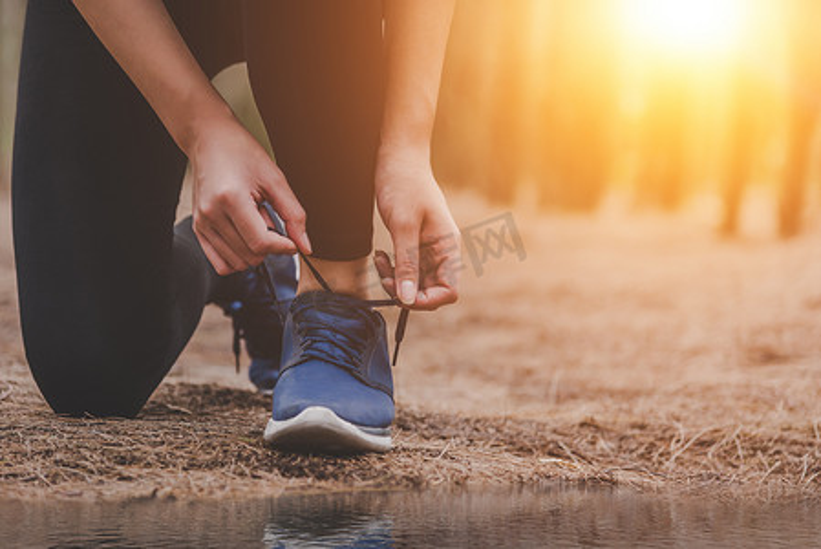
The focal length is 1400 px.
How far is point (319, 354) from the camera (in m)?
1.16
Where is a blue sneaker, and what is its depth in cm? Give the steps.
Position in the image: (333, 377)
Edge pixels: (328, 452), (339, 295)
Size in the image = √((339 - 328)² + (452 - 295)²) = 157 px
Real size ≈ 12.8 cm
Distance = focal length · real size / size in the image = 1400 · 12.8 / 157 = 114.1 cm
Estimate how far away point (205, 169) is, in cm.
104.2
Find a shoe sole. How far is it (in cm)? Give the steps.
Position in the image: (324, 434)
Edge pixels: (266, 429), (390, 440)
Size in the image = √((390 - 266)² + (440 - 429)²) = 124 px
Real size ≈ 9.6 cm
Distance = focal length · real size / size in the image = 1400 · 9.6 / 124 = 108.4 cm
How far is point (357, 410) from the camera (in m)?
1.10
